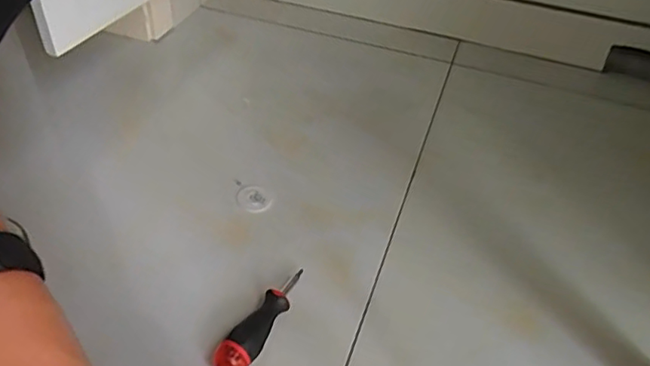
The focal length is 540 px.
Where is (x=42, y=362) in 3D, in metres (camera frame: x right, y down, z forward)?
(-0.125, 0.079, 0.235)

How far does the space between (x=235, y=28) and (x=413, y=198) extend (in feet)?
1.920

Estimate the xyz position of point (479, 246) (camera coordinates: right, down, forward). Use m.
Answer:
(0.200, 0.082, 0.716)

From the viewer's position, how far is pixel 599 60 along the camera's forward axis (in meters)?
1.033

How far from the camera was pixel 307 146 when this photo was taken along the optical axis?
862mm

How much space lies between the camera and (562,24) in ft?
3.287

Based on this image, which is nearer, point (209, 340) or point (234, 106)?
point (209, 340)

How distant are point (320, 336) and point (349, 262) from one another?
10.5cm

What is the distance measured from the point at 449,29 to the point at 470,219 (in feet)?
1.643

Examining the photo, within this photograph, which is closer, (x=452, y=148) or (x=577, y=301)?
(x=577, y=301)

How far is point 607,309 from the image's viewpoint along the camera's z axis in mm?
647

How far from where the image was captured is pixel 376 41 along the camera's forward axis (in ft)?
3.521

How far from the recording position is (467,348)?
1.938 ft

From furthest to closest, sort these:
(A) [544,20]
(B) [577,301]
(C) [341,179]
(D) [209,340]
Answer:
(A) [544,20]
(C) [341,179]
(B) [577,301]
(D) [209,340]

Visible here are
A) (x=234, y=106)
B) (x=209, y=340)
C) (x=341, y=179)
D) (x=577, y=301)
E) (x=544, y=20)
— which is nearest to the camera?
(x=209, y=340)

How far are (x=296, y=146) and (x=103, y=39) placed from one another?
460 millimetres

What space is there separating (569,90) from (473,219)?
39.7 centimetres

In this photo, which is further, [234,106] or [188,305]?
[234,106]

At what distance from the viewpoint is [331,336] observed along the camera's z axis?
0.584 m

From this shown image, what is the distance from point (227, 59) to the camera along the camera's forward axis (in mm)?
1034

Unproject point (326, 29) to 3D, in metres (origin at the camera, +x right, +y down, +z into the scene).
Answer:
(0.002, -0.311, 1.109)

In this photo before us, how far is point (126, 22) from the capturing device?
40.00 inches

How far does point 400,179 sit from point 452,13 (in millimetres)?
462
